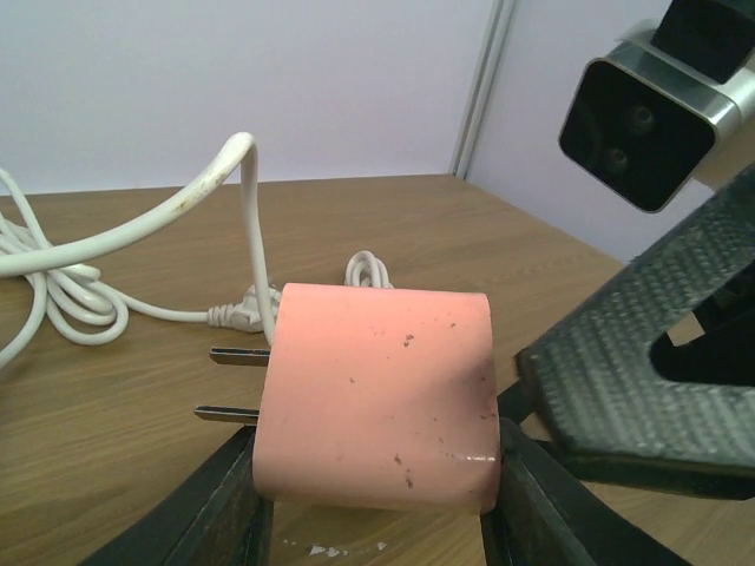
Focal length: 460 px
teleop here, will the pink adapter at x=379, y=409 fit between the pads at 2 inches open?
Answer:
yes
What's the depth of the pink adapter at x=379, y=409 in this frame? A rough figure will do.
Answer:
3 inches
